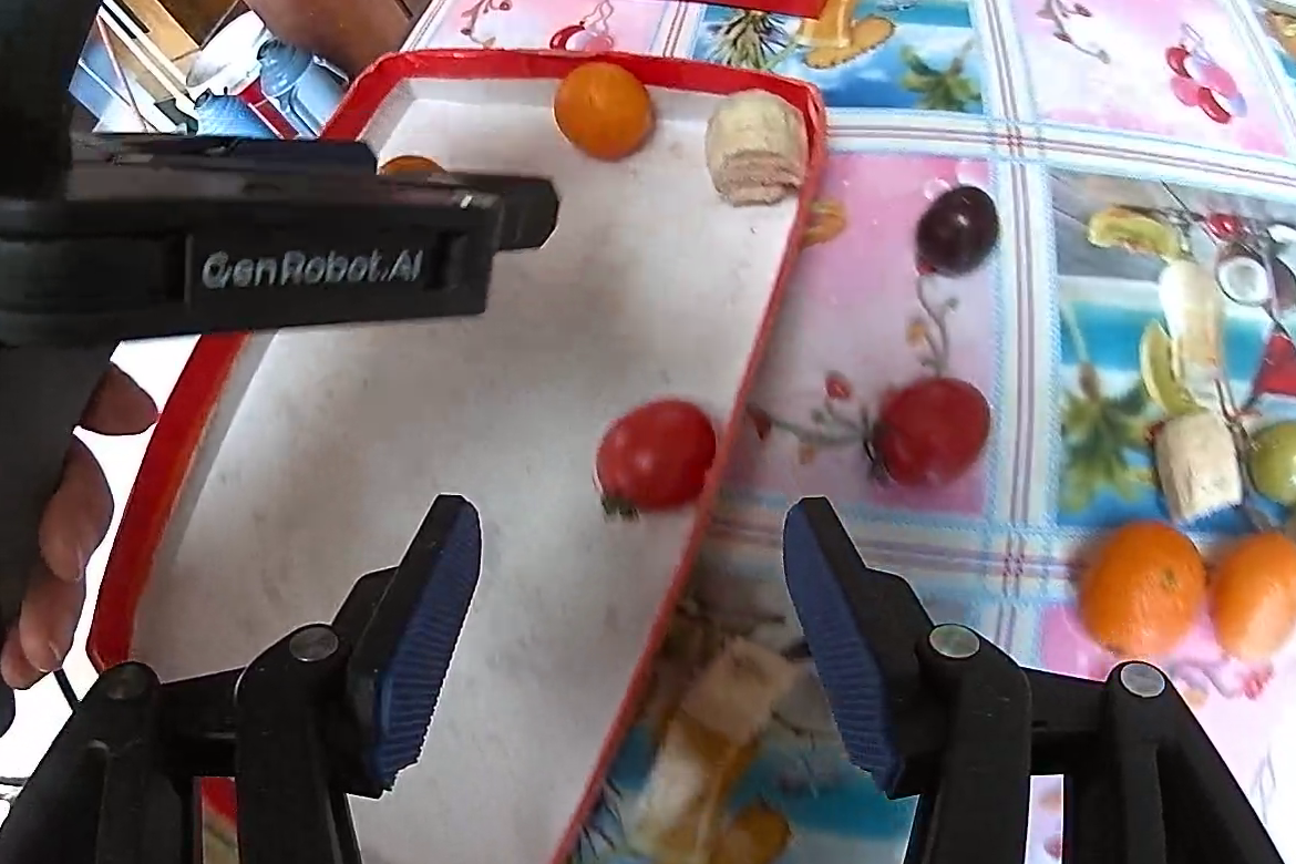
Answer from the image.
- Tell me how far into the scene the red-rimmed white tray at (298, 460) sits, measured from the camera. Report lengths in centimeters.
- It's about 23.3 centimeters away.
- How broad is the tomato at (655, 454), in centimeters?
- Somewhere near 3.3 centimeters.
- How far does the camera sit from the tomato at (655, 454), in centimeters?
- 17.6 centimeters or so.
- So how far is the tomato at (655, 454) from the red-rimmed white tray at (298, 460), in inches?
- About 5.7 inches, straight-line.
